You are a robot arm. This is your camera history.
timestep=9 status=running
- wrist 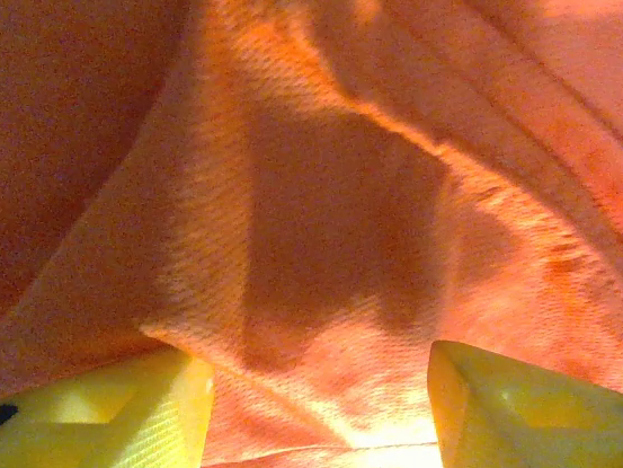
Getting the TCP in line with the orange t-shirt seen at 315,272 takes 0.1 in to the left and 0.7 in up.
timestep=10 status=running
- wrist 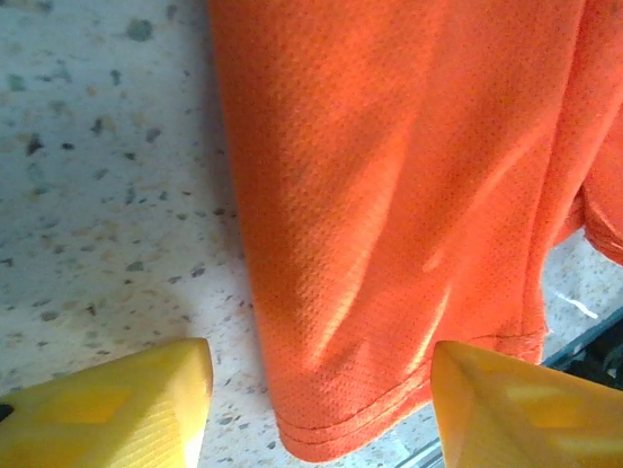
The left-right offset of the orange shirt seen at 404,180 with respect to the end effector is 0.7 in to the right.
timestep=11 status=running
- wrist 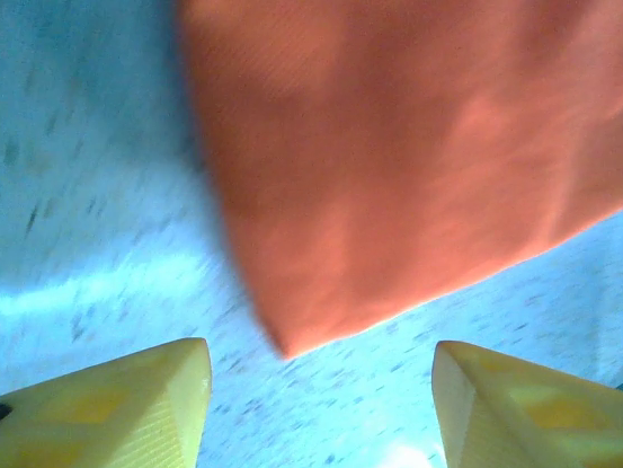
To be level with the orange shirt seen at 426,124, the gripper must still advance 2.3 in.
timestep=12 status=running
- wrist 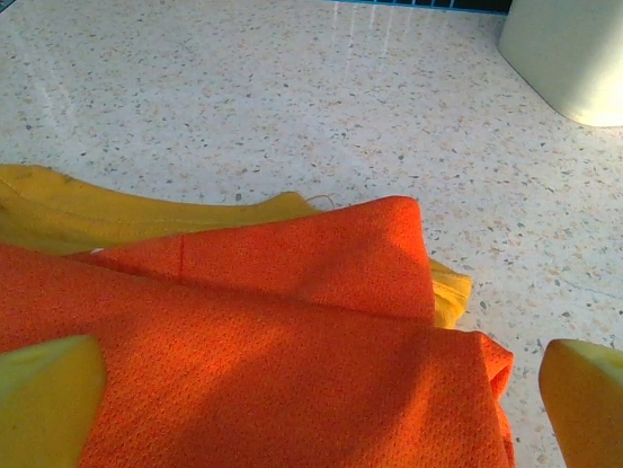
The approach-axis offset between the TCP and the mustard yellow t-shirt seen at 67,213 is 4.2 in.
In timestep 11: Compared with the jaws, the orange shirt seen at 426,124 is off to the right.
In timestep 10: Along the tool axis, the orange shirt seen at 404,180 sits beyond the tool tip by 0.7 in.
